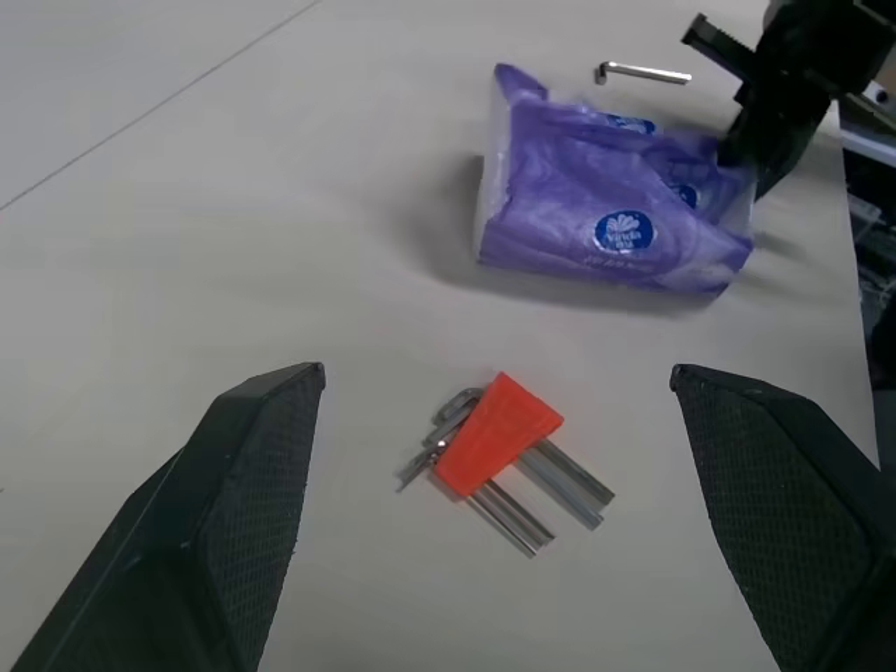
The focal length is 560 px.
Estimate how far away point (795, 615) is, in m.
0.068
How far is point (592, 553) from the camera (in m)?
0.184
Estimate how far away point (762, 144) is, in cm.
26.6
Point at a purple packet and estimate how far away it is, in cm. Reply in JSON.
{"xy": [592, 195], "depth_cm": 24.8}
